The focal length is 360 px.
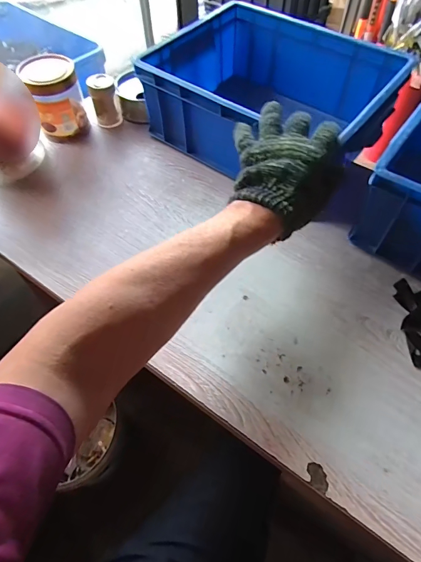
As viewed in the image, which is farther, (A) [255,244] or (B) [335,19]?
(B) [335,19]

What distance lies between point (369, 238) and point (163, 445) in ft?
2.738

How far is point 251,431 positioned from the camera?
0.378m

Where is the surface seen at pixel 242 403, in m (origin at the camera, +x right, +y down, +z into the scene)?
(0.035, 0.132, 0.393)

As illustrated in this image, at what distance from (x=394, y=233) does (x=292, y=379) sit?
0.222m

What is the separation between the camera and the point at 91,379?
10.23 inches

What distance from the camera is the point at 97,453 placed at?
0.977 m

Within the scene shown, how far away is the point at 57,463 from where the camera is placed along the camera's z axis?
21.7cm

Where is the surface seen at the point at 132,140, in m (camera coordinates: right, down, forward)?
(-0.140, -0.251, 0.650)

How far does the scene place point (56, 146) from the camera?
2.082 ft

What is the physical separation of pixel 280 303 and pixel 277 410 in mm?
132

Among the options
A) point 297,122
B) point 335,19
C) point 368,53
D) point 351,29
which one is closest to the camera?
point 297,122

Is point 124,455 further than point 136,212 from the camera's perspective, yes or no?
Yes

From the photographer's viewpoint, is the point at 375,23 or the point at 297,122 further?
the point at 375,23

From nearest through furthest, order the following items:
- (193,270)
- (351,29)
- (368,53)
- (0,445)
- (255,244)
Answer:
1. (0,445)
2. (193,270)
3. (255,244)
4. (368,53)
5. (351,29)

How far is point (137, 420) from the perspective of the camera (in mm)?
1040

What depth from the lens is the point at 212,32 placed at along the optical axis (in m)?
0.638

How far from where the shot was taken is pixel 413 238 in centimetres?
43.7

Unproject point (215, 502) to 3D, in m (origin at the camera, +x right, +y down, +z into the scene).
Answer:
(0.008, 0.342, 0.563)

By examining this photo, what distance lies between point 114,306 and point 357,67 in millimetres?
565

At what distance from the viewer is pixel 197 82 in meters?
0.668

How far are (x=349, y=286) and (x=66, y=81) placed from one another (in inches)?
20.91

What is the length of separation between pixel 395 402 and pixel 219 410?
7.44 inches
